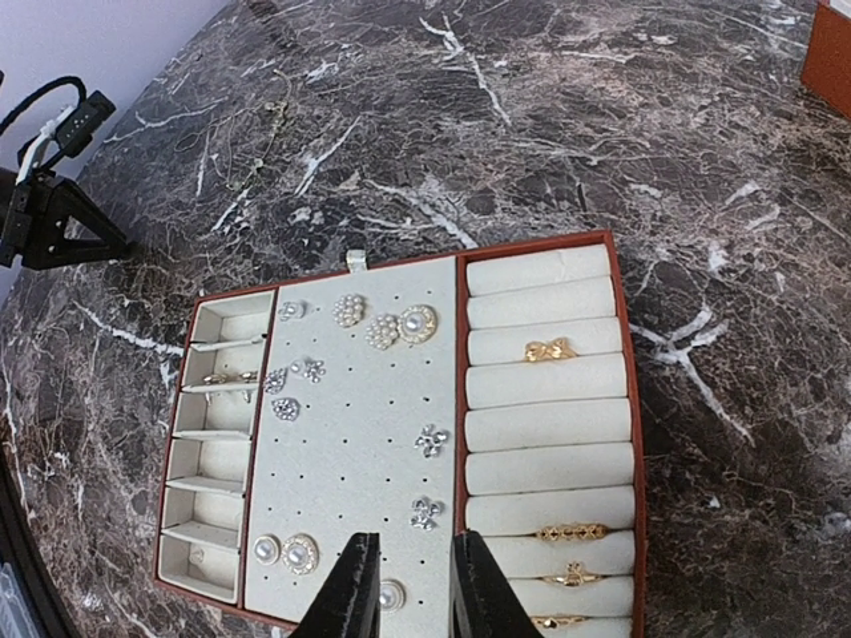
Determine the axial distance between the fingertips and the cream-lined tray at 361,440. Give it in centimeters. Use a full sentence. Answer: Along where the gripper points, the separation between its tips and the cream-lined tray at 361,440 is 6.8 centimeters.
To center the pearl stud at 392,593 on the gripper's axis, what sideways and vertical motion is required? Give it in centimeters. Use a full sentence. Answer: Aligning the claw with the pearl stud at 392,593 in the gripper frame takes 0.7 centimeters to the left and 5.6 centimeters down.
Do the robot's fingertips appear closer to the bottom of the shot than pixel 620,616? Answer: Nope.
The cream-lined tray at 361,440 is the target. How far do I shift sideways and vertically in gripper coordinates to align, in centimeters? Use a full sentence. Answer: The alignment correction needed for the cream-lined tray at 361,440 in the gripper's own frame is 2.0 centimeters to the left and 2.5 centimeters down.
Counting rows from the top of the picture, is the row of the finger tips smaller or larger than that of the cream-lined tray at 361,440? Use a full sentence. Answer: The row number is larger for the finger tips.
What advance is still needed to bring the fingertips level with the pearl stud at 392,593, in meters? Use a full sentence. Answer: The along-axis distance from the fingertips to the pearl stud at 392,593 works out to 0.021 meters.
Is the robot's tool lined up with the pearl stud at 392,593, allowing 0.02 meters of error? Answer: Nope.
